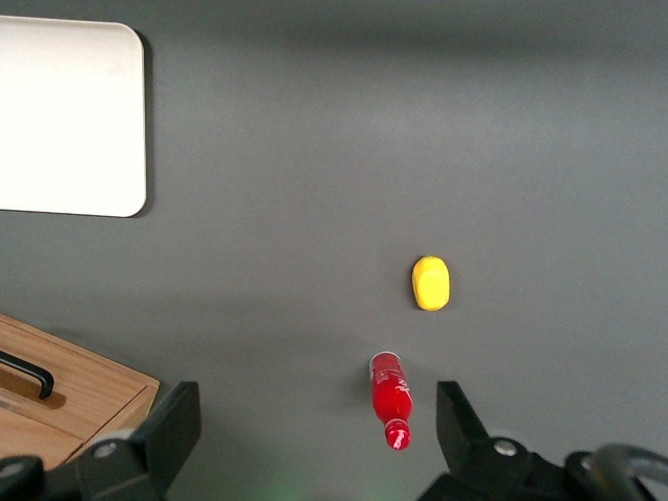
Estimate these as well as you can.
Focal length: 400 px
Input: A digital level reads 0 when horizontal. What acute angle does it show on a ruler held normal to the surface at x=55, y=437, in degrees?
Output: 2
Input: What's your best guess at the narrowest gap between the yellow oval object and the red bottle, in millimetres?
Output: 83
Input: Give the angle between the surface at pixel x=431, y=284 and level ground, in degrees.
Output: 3
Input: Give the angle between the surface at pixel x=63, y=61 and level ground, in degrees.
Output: 1
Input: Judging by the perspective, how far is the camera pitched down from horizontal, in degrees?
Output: 80
